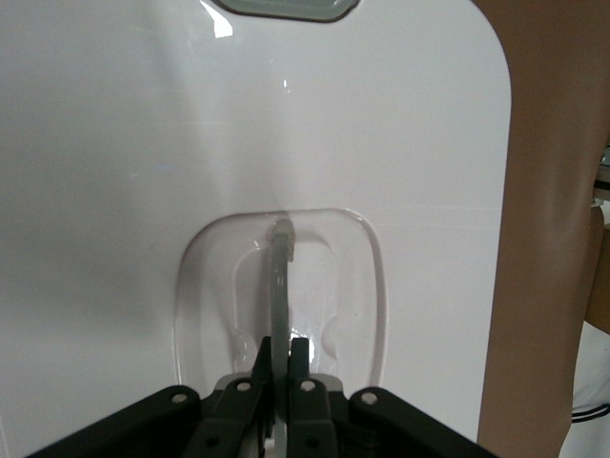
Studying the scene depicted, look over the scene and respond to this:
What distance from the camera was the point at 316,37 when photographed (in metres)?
0.149

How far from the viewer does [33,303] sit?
13.5 centimetres

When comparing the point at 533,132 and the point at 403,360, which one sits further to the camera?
the point at 533,132

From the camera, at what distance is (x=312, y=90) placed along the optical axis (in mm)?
154

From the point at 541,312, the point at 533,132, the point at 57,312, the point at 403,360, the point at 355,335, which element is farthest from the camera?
the point at 541,312

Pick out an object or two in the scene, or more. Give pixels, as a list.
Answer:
- clear handle (280, 305)

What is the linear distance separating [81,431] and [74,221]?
73mm

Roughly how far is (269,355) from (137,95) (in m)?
0.108

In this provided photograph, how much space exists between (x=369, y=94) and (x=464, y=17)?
61 mm

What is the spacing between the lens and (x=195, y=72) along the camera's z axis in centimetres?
13.6

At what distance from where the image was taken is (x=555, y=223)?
1.614 ft

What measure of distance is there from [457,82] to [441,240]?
83mm

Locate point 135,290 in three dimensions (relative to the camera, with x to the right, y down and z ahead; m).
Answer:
(-0.069, 0.023, 0.148)

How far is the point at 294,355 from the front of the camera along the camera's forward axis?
0.144 m

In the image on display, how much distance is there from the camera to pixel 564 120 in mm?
444

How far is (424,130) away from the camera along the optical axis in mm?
182

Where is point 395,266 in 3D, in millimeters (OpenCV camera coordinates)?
(46, 18, 197)

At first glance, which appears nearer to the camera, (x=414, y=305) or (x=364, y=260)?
(x=364, y=260)
